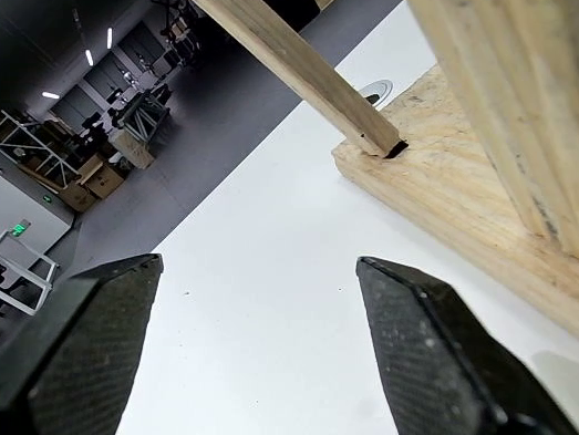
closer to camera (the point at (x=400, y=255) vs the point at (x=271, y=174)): the point at (x=400, y=255)
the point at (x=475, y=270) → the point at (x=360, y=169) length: 0.107 metres
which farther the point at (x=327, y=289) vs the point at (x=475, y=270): the point at (x=327, y=289)
